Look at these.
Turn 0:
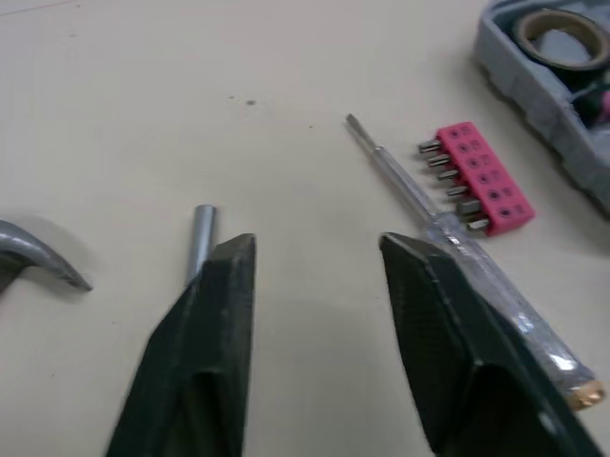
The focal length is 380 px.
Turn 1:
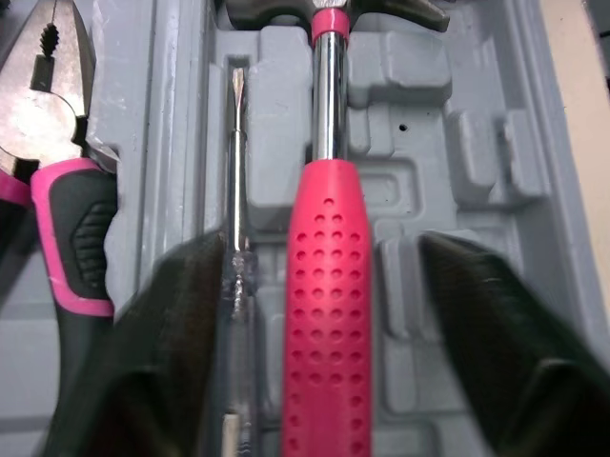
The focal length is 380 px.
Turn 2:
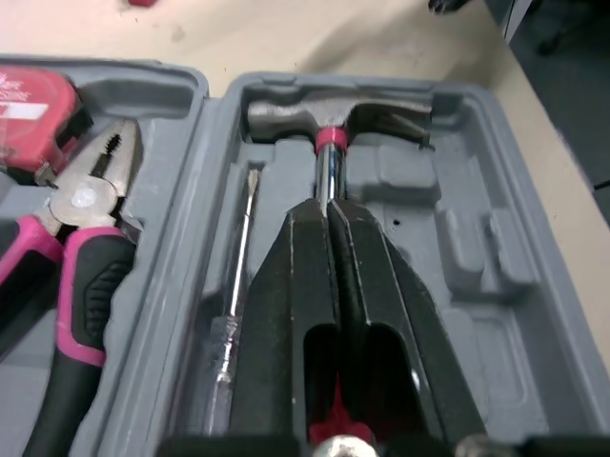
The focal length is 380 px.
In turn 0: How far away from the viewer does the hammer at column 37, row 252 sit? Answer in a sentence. It's 132 mm away.
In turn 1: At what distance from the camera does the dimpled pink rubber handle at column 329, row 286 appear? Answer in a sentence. It's 89 mm away.
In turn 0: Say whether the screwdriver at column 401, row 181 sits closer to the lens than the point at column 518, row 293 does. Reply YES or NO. NO
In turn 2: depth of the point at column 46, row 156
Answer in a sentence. That's 146 mm.
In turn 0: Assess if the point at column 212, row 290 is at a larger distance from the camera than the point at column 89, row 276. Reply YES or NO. NO
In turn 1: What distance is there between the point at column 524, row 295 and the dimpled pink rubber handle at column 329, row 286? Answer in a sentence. That's roughly 41 mm.
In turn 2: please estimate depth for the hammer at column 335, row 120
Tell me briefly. Maybe 155 mm.
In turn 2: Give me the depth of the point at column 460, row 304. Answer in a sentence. It's roughly 124 mm from the lens.
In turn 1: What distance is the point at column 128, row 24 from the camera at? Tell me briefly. Somewhere near 119 mm.
